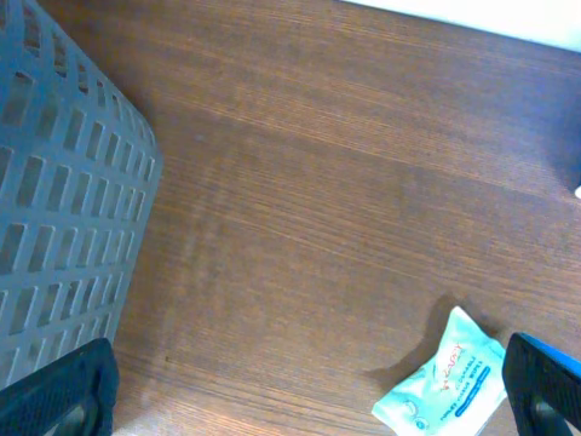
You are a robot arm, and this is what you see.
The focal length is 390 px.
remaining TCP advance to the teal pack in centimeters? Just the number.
16.6
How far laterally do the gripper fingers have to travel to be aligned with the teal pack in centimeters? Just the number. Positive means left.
-11.6
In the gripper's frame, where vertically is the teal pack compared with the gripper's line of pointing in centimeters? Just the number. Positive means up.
-21.8
